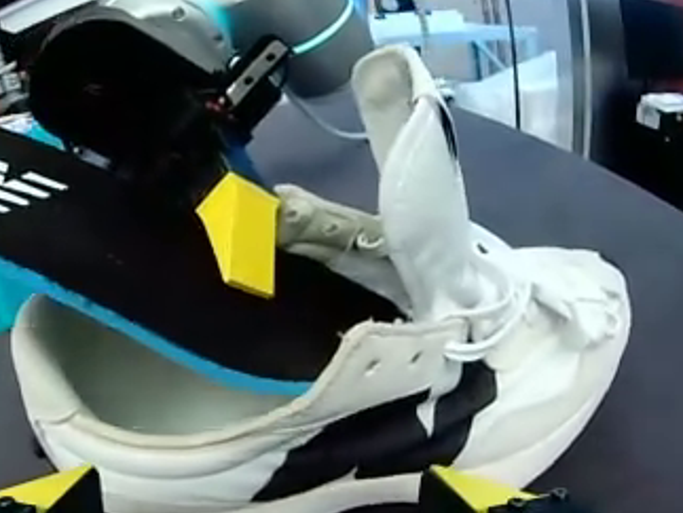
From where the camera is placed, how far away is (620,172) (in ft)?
5.74

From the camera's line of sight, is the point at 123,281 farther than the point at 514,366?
No

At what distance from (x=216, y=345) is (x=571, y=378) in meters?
0.14

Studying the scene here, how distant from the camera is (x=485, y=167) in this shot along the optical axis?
48.2 cm

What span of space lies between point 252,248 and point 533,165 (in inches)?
16.88

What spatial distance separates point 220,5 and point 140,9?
5.5 cm

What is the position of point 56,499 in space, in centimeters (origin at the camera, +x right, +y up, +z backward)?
(-5.6, -4.8, -6.6)

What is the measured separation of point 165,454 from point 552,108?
2.06 m

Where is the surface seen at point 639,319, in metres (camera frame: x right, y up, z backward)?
(0.204, -0.035, -0.252)

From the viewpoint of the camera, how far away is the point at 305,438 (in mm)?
128

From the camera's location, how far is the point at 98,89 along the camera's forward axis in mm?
173

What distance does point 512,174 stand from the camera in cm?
46.4

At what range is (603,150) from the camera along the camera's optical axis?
1.68 m

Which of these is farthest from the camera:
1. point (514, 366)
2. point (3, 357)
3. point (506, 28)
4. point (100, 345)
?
point (506, 28)

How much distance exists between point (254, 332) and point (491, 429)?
9.7 cm

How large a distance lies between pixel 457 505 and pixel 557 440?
0.345ft

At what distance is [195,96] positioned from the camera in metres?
0.19

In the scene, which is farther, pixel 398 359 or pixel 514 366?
pixel 514 366

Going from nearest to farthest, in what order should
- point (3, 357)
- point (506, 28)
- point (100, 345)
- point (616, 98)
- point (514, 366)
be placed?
point (100, 345), point (514, 366), point (3, 357), point (616, 98), point (506, 28)

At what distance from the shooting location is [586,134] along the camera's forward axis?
161.6cm

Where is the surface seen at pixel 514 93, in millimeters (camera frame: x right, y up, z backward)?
(776, 716, -1773)

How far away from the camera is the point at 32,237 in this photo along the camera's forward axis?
0.333 feet

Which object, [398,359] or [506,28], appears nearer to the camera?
[398,359]
